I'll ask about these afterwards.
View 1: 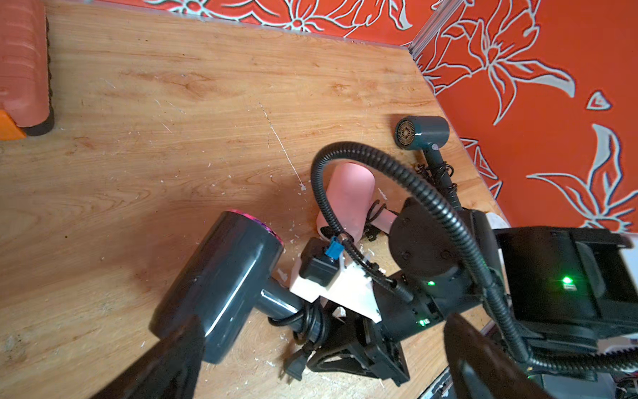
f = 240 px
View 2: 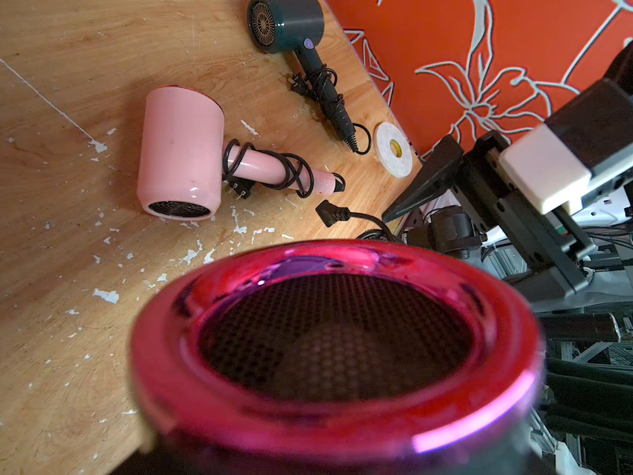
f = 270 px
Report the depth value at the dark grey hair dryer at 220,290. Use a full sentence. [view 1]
From the lens, the dark grey hair dryer at 220,290 is about 20.4 cm away.
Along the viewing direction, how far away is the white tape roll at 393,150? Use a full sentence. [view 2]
Measured from the camera, the white tape roll at 393,150 is 59.7 cm away.
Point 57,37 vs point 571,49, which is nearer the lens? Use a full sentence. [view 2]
Of point 57,37 and point 571,49, the camera is closer to point 57,37.
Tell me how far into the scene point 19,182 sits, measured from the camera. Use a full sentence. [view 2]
Point 19,182 lies at roughly 24.7 cm from the camera.
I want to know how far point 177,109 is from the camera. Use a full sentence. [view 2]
The camera sees point 177,109 at a depth of 26.5 cm.
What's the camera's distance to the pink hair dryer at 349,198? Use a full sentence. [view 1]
The pink hair dryer at 349,198 lies at roughly 36.2 cm from the camera.
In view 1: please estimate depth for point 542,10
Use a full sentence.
The camera sees point 542,10 at a depth of 55.4 cm.
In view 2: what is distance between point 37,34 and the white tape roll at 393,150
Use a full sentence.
Taking depth into account, point 37,34 and the white tape roll at 393,150 are 55.4 cm apart.
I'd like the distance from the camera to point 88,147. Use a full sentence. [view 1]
Point 88,147 is at a depth of 30.7 cm.
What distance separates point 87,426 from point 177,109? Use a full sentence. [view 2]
The 3D distance between point 87,426 and point 177,109 comes to 26.8 cm.
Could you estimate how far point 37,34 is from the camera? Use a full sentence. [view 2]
Along the camera's viewing axis, point 37,34 is 27.6 cm out.
